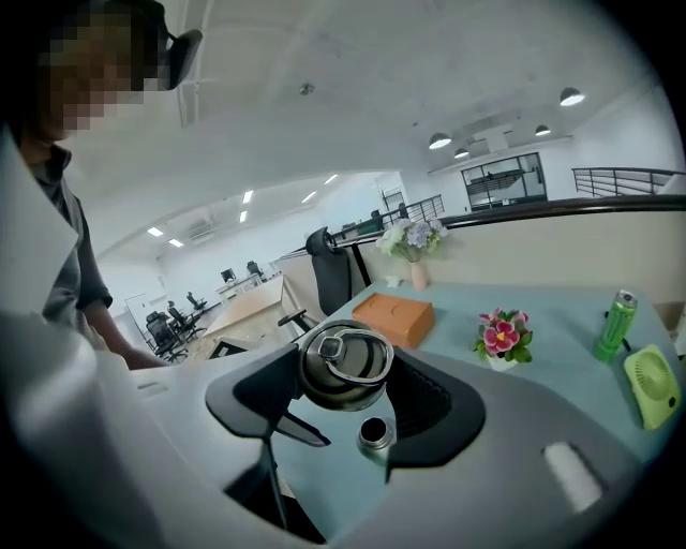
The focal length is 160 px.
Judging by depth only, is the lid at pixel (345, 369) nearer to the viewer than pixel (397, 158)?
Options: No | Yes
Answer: Yes
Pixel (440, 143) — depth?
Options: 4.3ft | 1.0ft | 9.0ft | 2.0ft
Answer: 9.0ft
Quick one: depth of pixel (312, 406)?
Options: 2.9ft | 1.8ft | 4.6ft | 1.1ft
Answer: 1.1ft
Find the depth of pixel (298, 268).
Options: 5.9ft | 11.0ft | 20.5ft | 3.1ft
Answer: 5.9ft
